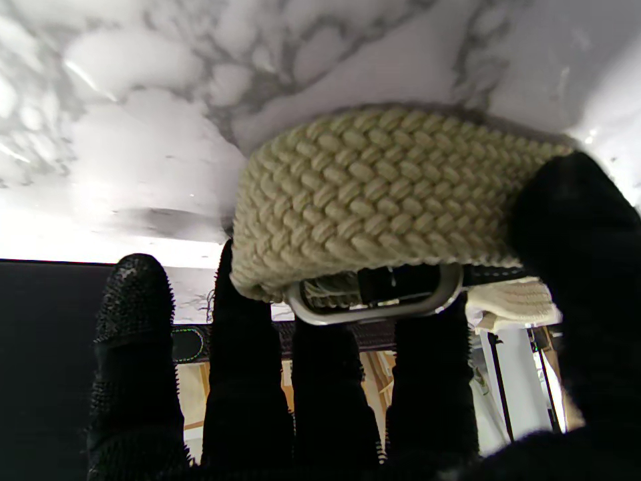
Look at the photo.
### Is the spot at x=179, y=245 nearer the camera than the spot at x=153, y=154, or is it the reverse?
spot at x=153, y=154

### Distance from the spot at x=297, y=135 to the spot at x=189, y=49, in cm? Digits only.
2.6

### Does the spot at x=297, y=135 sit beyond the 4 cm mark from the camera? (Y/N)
Y

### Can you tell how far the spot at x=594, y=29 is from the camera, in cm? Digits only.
6.5

